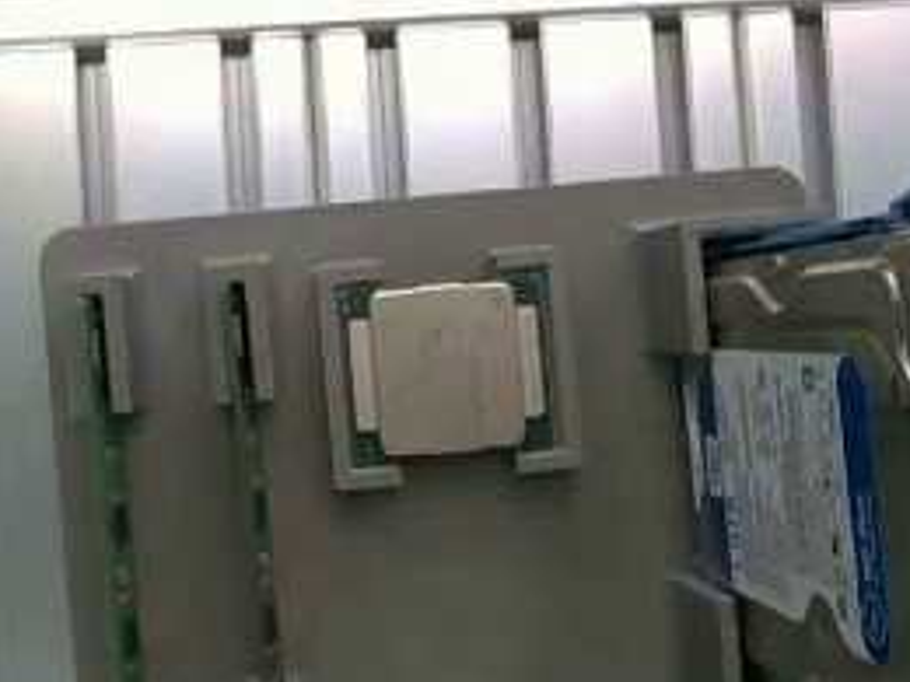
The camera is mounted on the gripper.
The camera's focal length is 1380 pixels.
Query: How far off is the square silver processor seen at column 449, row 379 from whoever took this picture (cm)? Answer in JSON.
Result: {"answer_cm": 35.6}
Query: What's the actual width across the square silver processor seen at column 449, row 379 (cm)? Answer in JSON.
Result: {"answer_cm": 4.4}
